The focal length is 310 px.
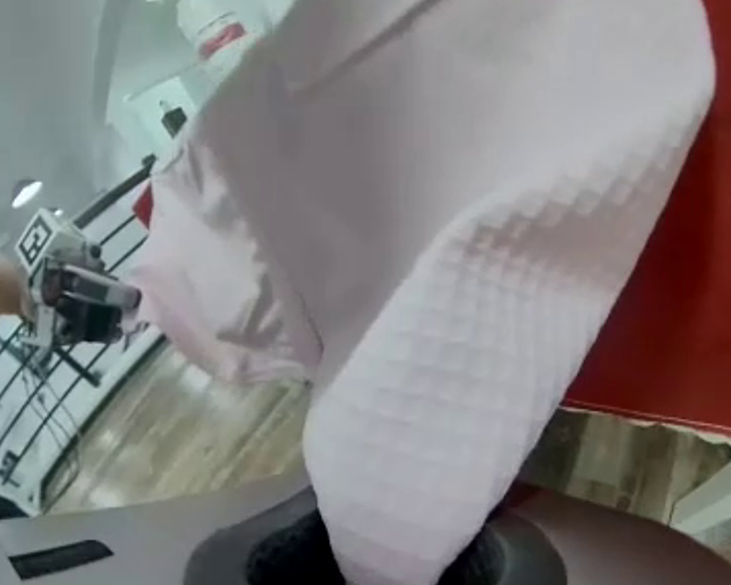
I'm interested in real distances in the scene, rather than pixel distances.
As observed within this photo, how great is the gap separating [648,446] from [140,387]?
2.389m

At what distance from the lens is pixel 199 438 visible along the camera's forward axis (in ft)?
3.649

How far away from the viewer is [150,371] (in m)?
1.780

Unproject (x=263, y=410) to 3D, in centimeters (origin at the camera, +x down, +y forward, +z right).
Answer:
(43.0, 106.8, -38.1)

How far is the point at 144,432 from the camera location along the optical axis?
4.348 ft

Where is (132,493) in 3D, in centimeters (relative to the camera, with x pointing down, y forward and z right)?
(88.3, 105.0, -106.1)

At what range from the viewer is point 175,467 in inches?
41.59

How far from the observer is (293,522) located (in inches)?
2.44

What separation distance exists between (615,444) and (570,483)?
12.6cm

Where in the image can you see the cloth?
[494, 260]

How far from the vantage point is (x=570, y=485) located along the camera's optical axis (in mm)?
476

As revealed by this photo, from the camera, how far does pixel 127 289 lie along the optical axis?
31.1cm

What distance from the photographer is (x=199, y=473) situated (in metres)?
0.981
